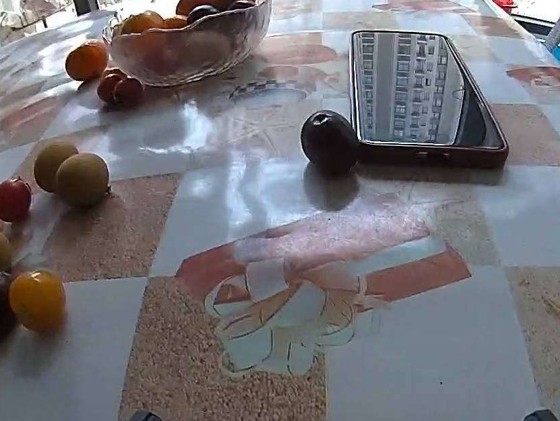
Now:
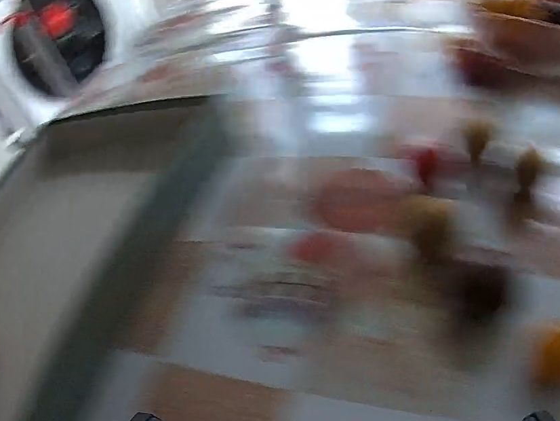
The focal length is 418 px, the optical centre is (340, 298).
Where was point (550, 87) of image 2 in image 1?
[184, 92]
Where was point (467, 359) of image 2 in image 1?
out of view
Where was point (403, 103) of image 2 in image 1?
[45, 145]
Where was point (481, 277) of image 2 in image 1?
out of view
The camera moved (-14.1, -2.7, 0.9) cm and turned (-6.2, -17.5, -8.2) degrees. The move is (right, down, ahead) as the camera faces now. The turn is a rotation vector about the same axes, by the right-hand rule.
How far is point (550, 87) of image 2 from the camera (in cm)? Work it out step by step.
In image 1: (184, 92)
Lens distortion: too large to triangulate
Estimated depth ≈ 21.7 cm
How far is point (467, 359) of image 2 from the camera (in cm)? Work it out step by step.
In image 1: out of view, so can't triangulate
Estimated depth ≈ 14.4 cm
